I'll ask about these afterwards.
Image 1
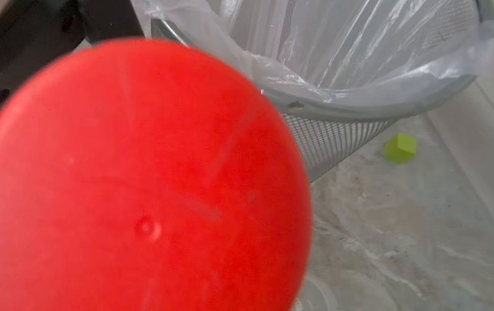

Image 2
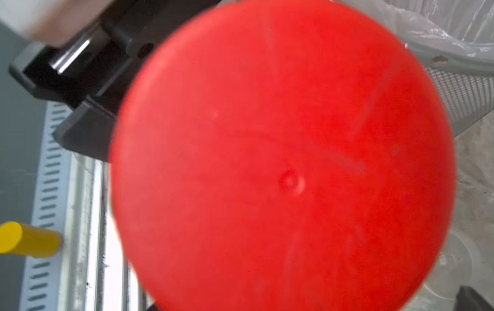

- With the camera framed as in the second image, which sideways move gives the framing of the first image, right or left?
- right
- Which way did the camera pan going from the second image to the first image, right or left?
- right
